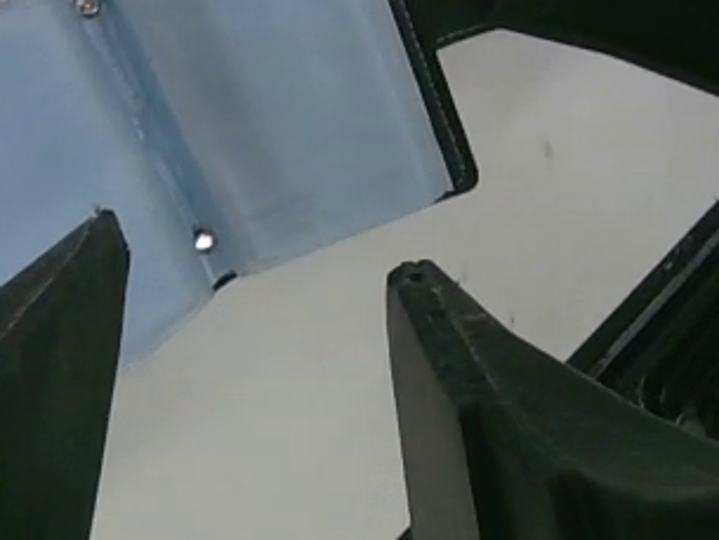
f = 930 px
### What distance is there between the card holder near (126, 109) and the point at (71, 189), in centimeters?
2.5 cm

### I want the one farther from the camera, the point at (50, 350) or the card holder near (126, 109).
the card holder near (126, 109)

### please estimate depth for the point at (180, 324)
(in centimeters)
25.4 cm

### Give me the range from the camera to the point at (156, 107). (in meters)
0.233 m

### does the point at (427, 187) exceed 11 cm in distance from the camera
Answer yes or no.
yes

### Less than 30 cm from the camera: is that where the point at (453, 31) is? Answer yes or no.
yes

